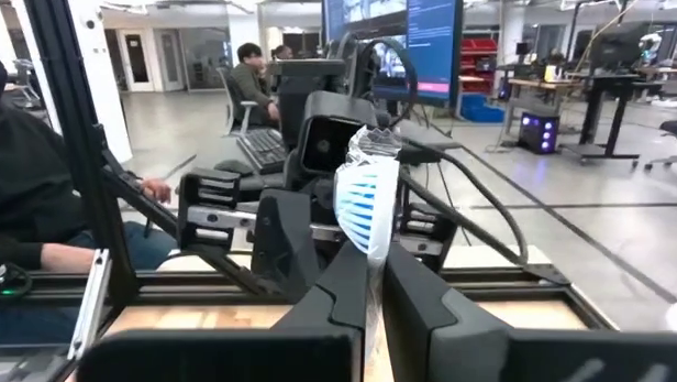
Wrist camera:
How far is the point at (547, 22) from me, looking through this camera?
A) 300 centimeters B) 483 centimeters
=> B
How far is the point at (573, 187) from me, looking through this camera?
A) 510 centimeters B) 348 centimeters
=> B
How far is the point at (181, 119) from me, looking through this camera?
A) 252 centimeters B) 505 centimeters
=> B
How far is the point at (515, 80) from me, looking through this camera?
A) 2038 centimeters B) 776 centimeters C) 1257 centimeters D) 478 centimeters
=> D
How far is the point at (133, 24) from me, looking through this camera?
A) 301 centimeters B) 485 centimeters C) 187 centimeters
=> B
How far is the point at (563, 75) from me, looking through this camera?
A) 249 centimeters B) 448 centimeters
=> B
